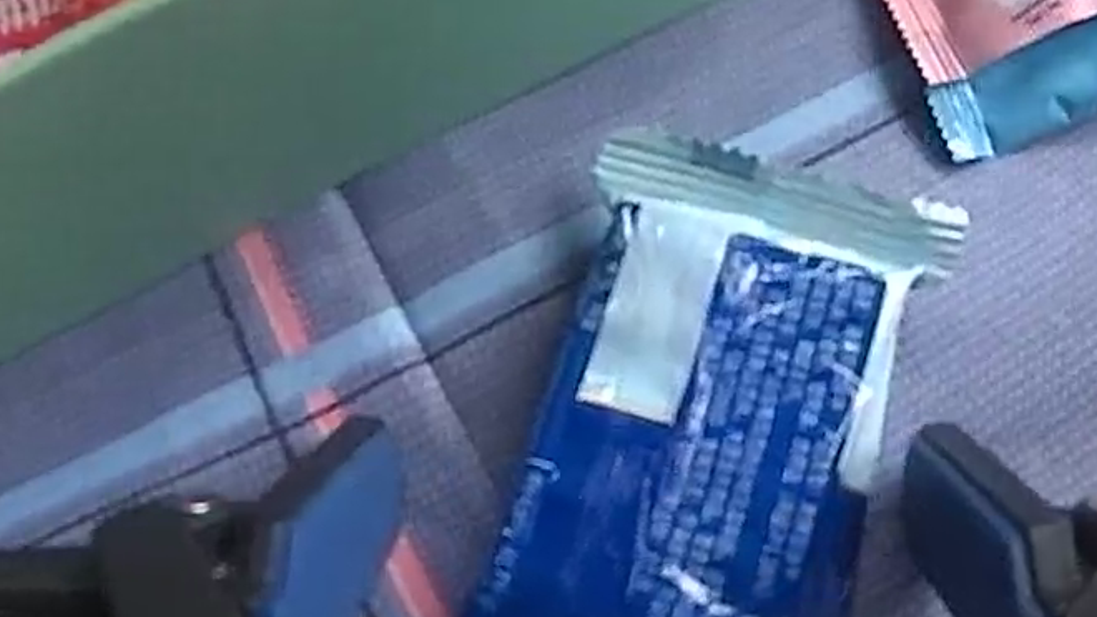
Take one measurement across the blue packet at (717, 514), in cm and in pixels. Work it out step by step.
Actual span ≈ 4.2 cm
Edge pixels: (525, 462), (854, 551)
Span in the image = √((854 - 525)² + (551 - 462)²) = 341 px
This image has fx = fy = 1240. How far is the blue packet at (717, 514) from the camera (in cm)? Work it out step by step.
Distance = focal length · actual span / span in the image = 1240 · 4.2 / 341 = 15.3 cm
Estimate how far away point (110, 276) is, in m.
0.17
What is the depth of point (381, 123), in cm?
17.7
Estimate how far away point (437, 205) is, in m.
0.18
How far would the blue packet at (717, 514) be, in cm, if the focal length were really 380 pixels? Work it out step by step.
Distance = focal length · actual span / span in the image = 380 · 4.2 / 341 = 4.7 cm
